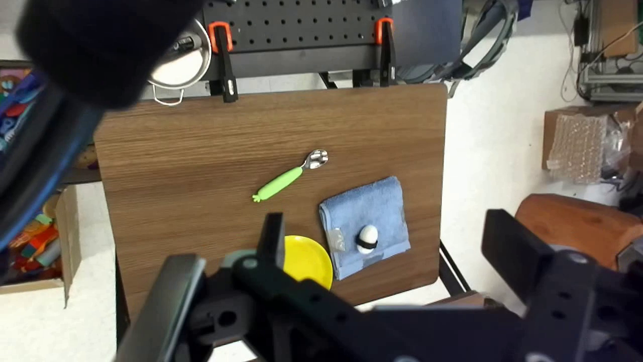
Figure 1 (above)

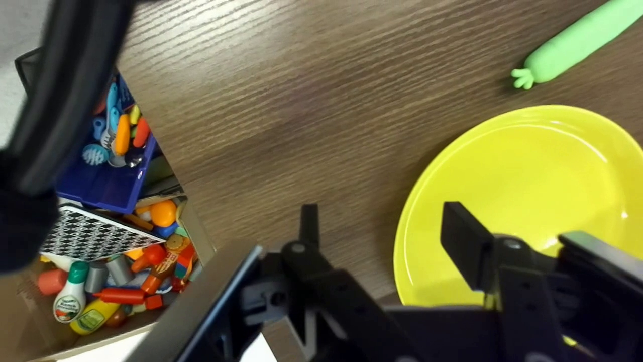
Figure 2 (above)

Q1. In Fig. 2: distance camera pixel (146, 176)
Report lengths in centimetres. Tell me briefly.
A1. In camera coordinates, pixel (146, 176) has a depth of 72.5 cm.

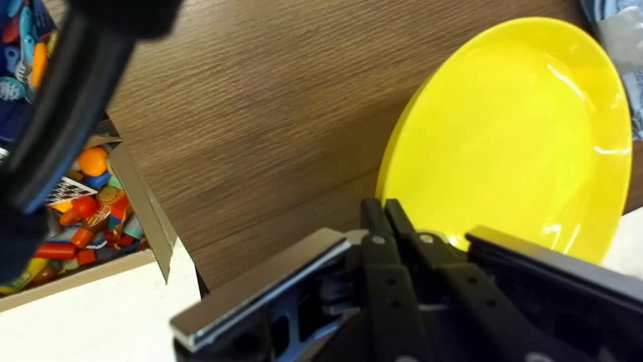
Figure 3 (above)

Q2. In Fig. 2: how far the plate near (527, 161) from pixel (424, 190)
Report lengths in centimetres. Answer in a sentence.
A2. The vector from the plate near (527, 161) to pixel (424, 190) has a length of 7.5 cm.

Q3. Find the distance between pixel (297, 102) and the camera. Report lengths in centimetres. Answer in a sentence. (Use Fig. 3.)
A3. Seen from the camera, pixel (297, 102) lies at a depth of 26.1 cm.

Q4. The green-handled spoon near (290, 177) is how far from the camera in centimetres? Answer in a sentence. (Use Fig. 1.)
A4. The camera's distance to the green-handled spoon near (290, 177) comes out to 63.4 cm.

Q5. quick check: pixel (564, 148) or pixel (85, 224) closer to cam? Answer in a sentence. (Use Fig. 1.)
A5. Weighing pixel (564, 148) against pixel (85, 224) for camera distance, the nearer is pixel (85, 224).

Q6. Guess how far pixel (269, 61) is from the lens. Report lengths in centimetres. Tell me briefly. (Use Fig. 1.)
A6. Pixel (269, 61) is at a depth of 55.2 cm.

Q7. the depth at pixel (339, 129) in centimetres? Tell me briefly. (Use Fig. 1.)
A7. Looking through the camera, pixel (339, 129) is about 65.7 cm away.

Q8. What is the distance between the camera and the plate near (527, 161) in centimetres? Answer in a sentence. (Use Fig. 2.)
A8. The range from the camera to the plate near (527, 161) is 25.0 cm.

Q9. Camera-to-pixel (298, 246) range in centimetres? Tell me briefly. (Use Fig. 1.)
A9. The camera sees pixel (298, 246) at a depth of 68.2 cm.

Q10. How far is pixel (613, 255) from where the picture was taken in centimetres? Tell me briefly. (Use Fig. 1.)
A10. Measured from the camera, pixel (613, 255) is 151.9 cm away.

